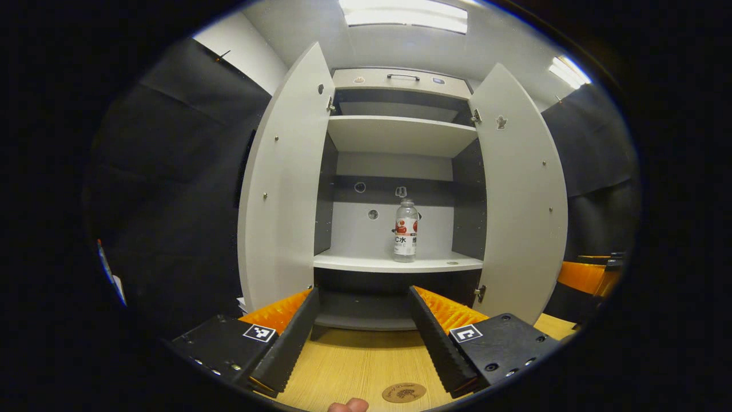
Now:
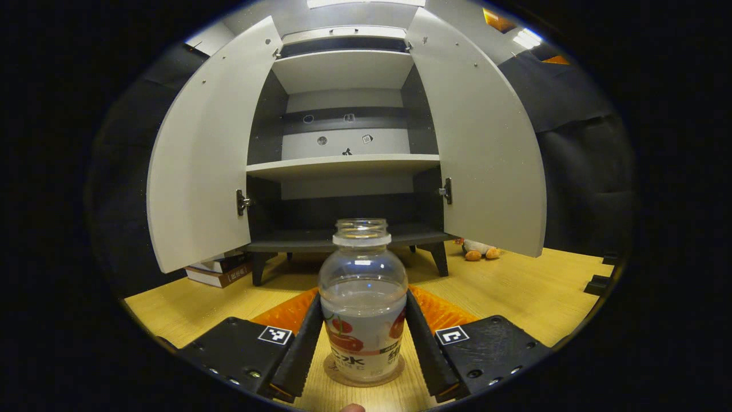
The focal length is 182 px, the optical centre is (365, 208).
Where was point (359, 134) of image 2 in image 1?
[409, 211]
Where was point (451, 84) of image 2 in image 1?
[515, 204]
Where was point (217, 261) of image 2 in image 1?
hidden
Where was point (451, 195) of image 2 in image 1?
[483, 294]
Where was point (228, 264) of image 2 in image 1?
hidden
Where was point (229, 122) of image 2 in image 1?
[296, 230]
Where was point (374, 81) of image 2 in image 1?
[429, 150]
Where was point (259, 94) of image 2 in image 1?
[316, 172]
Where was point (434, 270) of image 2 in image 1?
hidden
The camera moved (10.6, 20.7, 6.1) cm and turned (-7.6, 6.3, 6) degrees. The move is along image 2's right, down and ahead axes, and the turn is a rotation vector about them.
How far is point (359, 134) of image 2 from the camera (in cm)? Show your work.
In image 1: (409, 211)
Lens distortion: too large to triangulate
Estimated depth ≈ 60.9 cm
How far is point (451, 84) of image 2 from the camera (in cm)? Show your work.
In image 1: (515, 204)
Lens distortion: too large to triangulate
Estimated depth ≈ 26.0 cm
